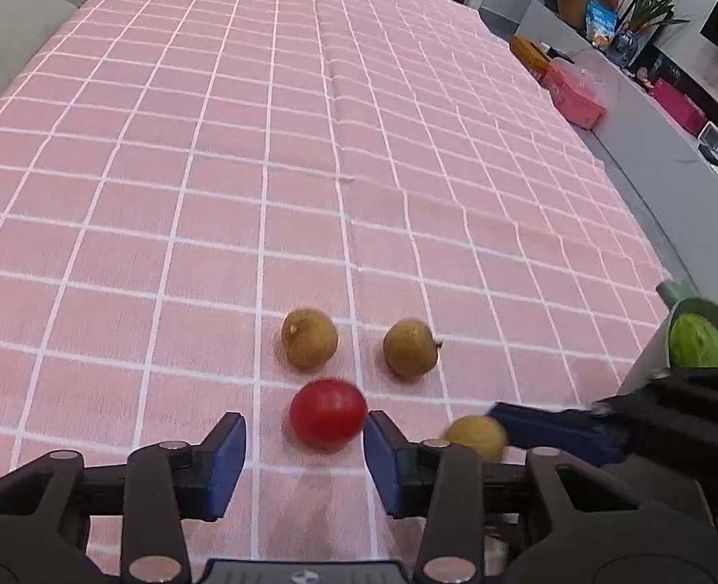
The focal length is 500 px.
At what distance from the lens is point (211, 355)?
20.9 centimetres

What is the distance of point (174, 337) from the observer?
20.8cm

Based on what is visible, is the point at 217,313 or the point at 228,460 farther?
the point at 217,313

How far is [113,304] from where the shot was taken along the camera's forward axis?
206mm

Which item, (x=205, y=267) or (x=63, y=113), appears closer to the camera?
(x=205, y=267)

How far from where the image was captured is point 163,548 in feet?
0.20

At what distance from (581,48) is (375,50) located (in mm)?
1995

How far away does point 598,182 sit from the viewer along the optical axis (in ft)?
1.63

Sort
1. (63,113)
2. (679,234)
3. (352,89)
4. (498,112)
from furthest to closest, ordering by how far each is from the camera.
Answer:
1. (679,234)
2. (498,112)
3. (352,89)
4. (63,113)

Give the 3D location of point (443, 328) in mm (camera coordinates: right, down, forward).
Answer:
(46, 20, 268)

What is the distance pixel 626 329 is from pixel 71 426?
1.172 ft

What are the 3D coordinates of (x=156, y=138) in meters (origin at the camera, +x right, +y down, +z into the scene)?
(-0.126, -0.098, 0.289)

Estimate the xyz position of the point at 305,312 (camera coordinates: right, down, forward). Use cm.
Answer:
(-2.3, 0.9, 21.8)

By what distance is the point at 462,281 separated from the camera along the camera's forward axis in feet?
0.98

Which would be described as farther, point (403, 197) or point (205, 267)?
point (403, 197)

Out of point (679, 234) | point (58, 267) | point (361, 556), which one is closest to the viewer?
point (361, 556)

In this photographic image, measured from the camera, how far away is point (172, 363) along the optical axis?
0.20 meters

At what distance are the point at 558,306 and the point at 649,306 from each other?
0.410ft

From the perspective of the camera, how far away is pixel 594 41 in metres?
1.92

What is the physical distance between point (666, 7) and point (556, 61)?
2.053 feet

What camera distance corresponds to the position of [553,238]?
1.240 feet

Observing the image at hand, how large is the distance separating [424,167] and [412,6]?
50.8 centimetres

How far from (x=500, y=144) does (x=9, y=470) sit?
45.4cm
